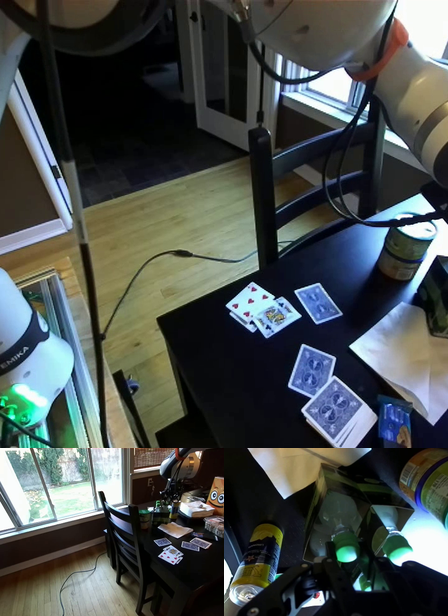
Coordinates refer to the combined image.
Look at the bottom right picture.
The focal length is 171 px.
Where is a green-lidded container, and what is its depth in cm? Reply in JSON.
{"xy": [438, 485], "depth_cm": 20.8}
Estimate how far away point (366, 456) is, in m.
0.267
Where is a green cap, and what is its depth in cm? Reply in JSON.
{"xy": [346, 550], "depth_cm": 15.4}
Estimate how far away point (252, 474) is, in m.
0.275
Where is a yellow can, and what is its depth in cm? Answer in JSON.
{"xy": [259, 560], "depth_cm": 24.9}
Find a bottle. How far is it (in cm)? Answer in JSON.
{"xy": [341, 528], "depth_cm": 17.4}
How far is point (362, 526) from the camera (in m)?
0.207
